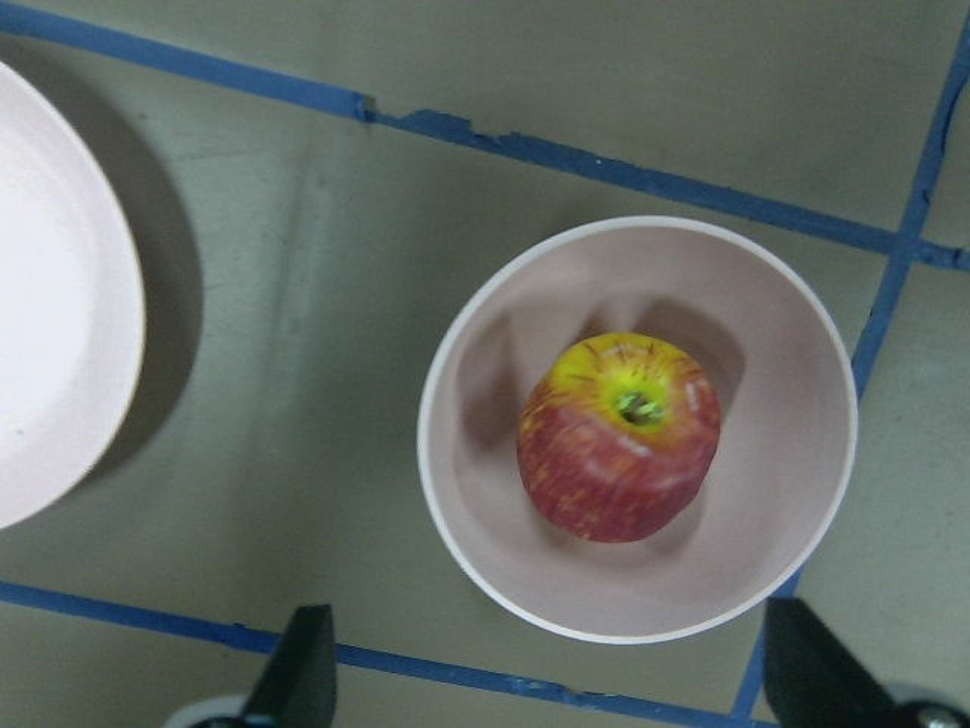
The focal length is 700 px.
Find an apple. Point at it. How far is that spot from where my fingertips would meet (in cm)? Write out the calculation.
Where the fingertips would meet: pixel (543, 618), depth ≈ 16.0 cm
Apple: pixel (617, 439), depth ≈ 24.3 cm
Forward = object depth - fingertip depth = 24.3 - 16.0 = 8.3 cm
Right of the fingertips ≈ 3.2 cm
Down from the fingertips ≈ -3.2 cm
Distance = sqrt(forward^2 + right^2 + down^2) = sqrt(8.3^2 + 3.2^2 + (-3.2)^2) = 9.5 cm
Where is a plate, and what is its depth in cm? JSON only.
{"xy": [71, 296], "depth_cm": 28.2}
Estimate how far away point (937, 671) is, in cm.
34.3
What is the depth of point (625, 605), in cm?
26.3
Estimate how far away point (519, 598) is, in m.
0.251
